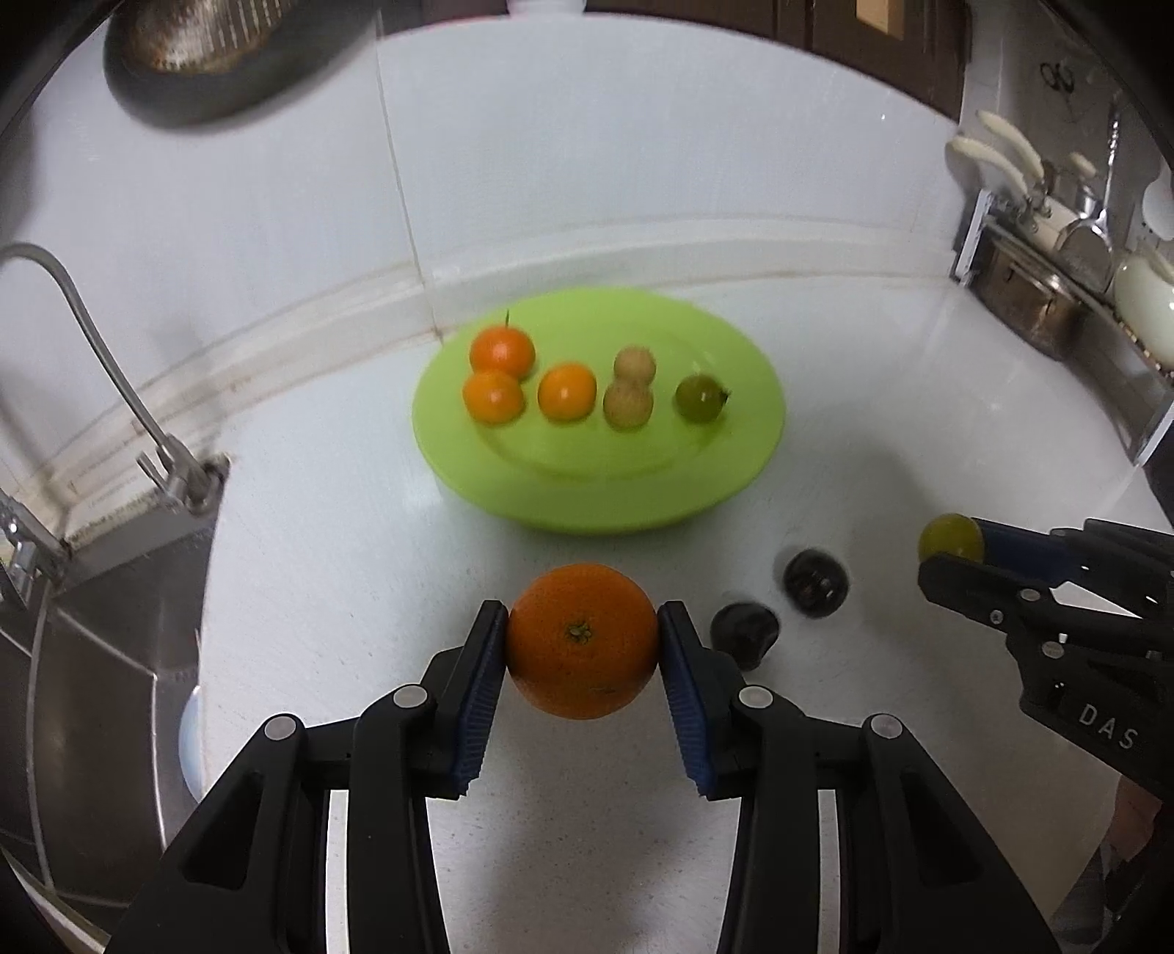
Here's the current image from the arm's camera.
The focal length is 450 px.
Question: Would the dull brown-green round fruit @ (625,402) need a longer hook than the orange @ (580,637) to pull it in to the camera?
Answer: yes

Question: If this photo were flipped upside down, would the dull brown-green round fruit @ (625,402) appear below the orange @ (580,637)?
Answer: yes

